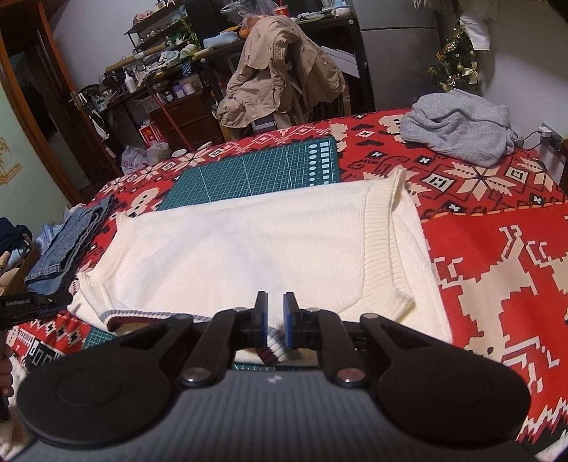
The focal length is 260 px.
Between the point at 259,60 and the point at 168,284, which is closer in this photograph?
the point at 168,284

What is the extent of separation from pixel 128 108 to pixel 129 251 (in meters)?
2.431

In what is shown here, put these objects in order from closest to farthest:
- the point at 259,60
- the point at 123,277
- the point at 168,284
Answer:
the point at 168,284 → the point at 123,277 → the point at 259,60

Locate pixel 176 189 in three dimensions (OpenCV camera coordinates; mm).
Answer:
(-174, -81, 451)

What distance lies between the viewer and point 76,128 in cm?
202.7

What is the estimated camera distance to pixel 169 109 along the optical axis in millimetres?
1685

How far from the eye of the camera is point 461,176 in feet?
0.847

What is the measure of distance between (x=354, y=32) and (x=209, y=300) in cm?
157.1

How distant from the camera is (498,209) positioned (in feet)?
0.669

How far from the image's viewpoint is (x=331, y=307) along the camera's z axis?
0.614 ft

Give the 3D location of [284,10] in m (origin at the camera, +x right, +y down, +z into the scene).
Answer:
(0.064, -1.337, 1.161)

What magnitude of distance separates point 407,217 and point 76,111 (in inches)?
99.68

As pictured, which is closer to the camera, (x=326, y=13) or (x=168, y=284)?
(x=168, y=284)

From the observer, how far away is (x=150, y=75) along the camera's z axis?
1531 millimetres

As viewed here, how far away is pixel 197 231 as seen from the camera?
30.5 centimetres

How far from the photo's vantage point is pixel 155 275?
0.910 ft

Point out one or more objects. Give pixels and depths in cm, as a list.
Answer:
- cream knit sweater (249,249): 25.9 cm
- red patterned blanket (497,267): 16.5 cm
- green cutting mat (256,171): 40.6 cm
- crumpled grey sweater (458,132): 28.4 cm
- beige coat (280,71): 90.0 cm

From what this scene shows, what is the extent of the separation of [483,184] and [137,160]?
2.373 m
